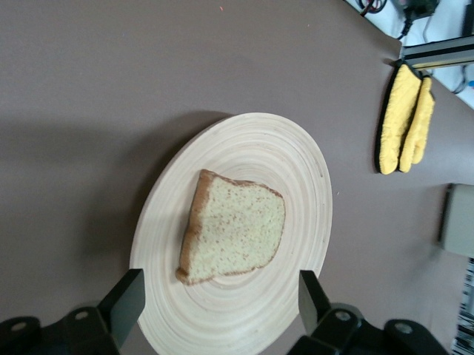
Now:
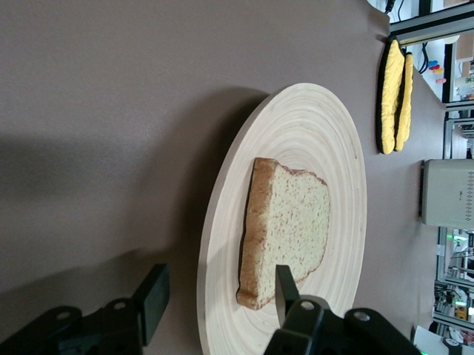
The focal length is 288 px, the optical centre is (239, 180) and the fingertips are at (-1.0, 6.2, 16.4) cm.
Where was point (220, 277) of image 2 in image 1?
[156, 256]
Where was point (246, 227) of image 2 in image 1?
[189, 221]
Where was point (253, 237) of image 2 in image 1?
[192, 229]
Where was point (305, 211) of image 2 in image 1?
[252, 216]
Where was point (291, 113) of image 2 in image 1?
[243, 135]
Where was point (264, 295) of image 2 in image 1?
[196, 276]
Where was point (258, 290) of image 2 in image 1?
[189, 270]
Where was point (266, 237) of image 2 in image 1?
[201, 231]
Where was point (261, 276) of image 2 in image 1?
[193, 260]
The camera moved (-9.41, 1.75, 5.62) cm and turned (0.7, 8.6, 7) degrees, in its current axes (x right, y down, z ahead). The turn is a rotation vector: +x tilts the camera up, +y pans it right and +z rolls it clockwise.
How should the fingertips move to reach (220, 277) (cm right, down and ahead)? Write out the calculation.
Same point in image 1: (156, 256)
Lens distortion: small
With the camera's turn undone = (156, 256) rotated by (-0.7, -8.6, -7) degrees = (117, 277)
Shift in x = 117 - 220 = -103 px
Pixels from centre = 117 - 239 = -122 px
Depth = (focal length · move right - pixels from centre · move ahead) / shift = (288 · (-9.41) - (-122) · 5.62) / (-103) = (-2710.08 - (-685.64)) / (-103) = -2024.44 / (-103) = 19.7 cm
Right of the camera = (x - centre x) · depth / focal length = (220 - 239) · 19.7 / 288 = -1.3 cm
Down from the camera = (y - centre y) · depth / focal length = (277 - 180) · 19.7 / 288 = 6.6 cm
Offset = (right, down, depth) - fingertips = (-1.3, 6.6, 19.7) - (-1.0, 6.2, 16.4) = (-0.3, 0.4, 3.3) cm
Is that point where the fingertips would close? no
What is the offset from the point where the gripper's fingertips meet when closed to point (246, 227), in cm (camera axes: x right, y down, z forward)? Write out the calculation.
Same point in image 1: (189, 221)
Lens distortion: small
With the camera's turn undone = (189, 221) rotated by (-0.7, -8.6, -7) degrees = (149, 235)
Shift in x = 149 - 246 = -97 px
Pixels from centre = 149 - 239 = -90 px
Depth = (focal length · move right - pixels from centre · move ahead) / shift = (288 · (-9.41) - (-90) · 5.62) / (-97) = (-2710.08 - (-505.8)) / (-97) = -2204.28 / (-97) = 22.7 cm
Right of the camera = (x - centre x) · depth / focal length = (246 - 239) · 22.7 / 288 = 0.6 cm
Down from the camera = (y - centre y) · depth / focal length = (227 - 180) · 22.7 / 288 = 3.7 cm
Offset = (right, down, depth) - fingertips = (0.6, 3.7, 22.7) - (-1.0, 6.2, 16.4) = (1.6, -2.5, 6.3) cm
Is that point where the fingertips would close? no
